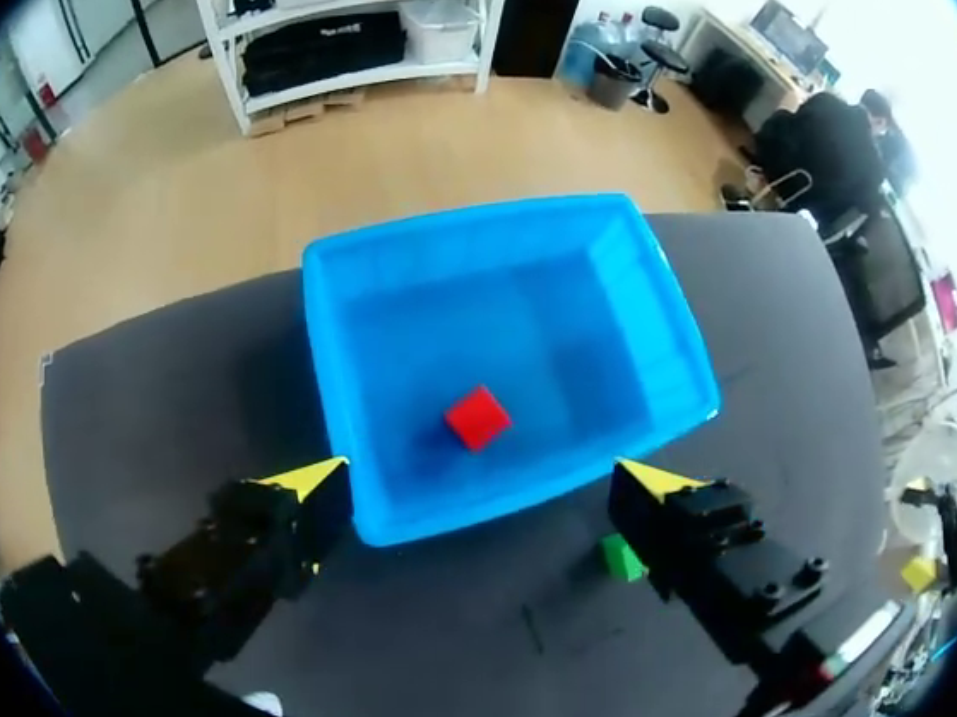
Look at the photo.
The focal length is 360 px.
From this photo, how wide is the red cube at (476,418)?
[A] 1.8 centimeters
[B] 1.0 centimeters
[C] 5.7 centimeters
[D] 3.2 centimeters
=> D
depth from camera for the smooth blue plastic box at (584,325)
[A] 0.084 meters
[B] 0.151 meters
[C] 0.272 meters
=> C
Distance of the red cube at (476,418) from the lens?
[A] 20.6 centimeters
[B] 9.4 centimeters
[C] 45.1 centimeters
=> A
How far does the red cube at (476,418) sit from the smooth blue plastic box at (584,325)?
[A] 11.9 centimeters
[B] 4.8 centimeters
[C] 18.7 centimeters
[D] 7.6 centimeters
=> A
